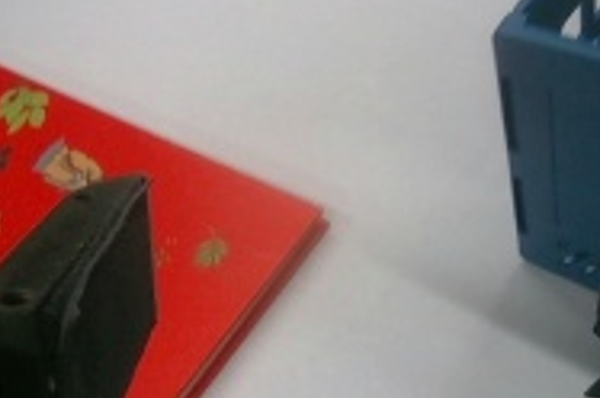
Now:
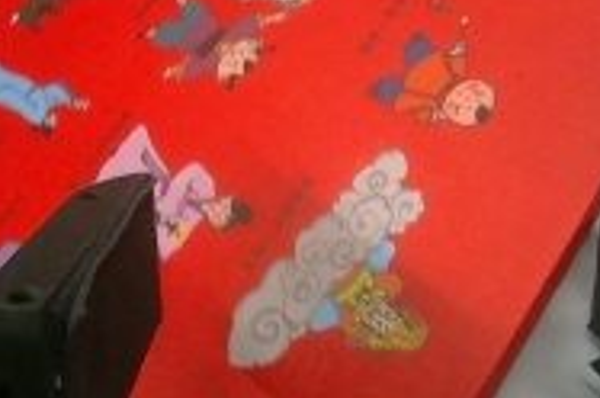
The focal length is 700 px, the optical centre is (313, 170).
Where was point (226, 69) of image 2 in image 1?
hidden
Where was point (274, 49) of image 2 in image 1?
hidden
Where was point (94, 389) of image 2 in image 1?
on the gripper
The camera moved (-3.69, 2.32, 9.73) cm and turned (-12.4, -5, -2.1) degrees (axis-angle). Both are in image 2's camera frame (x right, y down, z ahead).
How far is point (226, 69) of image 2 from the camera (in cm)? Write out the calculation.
In image 1: hidden, so can't triangulate
Depth ≈ 14.6 cm
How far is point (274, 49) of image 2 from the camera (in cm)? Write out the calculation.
In image 1: hidden, so can't triangulate
Depth ≈ 14.3 cm
